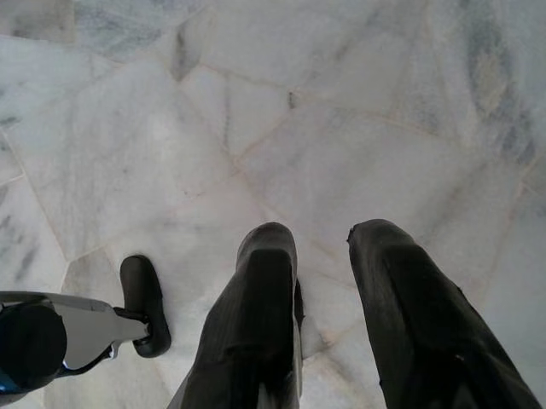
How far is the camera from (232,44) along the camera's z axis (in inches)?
26.39

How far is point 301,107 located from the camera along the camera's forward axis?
65.0 centimetres

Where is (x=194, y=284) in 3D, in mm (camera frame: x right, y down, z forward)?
(-147, 161, 667)

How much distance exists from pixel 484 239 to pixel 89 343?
64.0 centimetres

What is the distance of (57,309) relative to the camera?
36.3 centimetres

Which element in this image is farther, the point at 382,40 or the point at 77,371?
the point at 382,40

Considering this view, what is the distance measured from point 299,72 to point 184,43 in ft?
0.782

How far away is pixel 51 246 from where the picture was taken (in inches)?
27.98

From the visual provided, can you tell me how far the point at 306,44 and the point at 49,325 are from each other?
60.0cm

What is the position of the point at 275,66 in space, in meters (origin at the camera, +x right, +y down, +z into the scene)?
(0.011, -0.259, 0.658)

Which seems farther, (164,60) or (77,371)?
(164,60)

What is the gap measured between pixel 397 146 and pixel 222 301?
62.3cm

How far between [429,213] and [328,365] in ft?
1.101

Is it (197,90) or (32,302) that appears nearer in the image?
(32,302)

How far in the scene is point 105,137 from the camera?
2.297 feet

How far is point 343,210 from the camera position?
63.5 centimetres

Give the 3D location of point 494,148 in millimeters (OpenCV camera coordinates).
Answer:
(403, -95, 609)

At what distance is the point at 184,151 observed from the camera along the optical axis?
0.678 m

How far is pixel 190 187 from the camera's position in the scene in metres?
0.674

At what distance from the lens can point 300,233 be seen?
2.112 ft

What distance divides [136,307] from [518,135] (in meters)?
0.761
